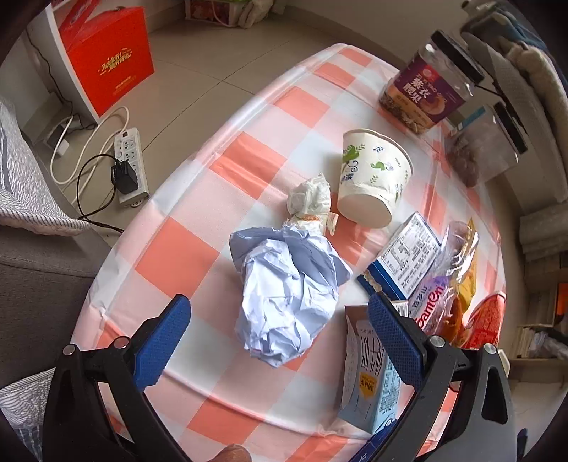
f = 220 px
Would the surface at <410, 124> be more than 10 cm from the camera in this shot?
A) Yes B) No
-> A) Yes
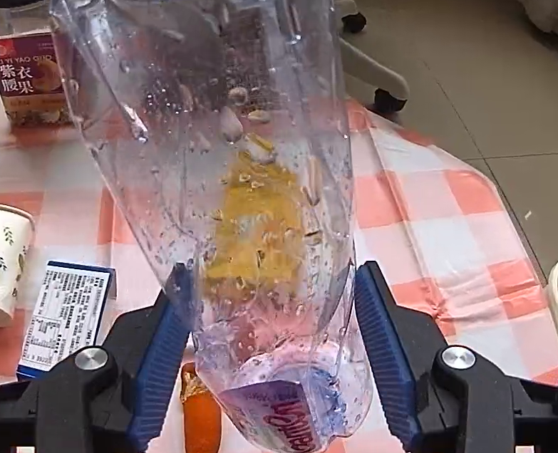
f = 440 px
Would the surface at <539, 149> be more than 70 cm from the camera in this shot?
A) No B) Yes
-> B) Yes
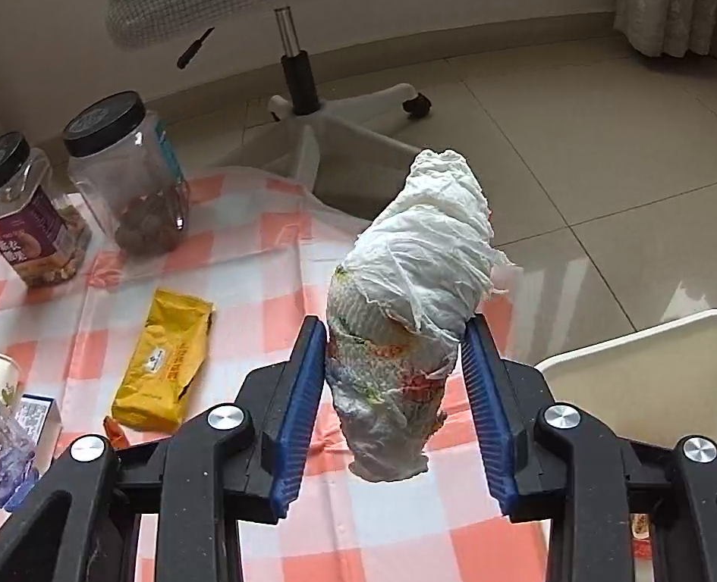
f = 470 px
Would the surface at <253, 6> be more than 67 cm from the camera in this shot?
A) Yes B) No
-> B) No
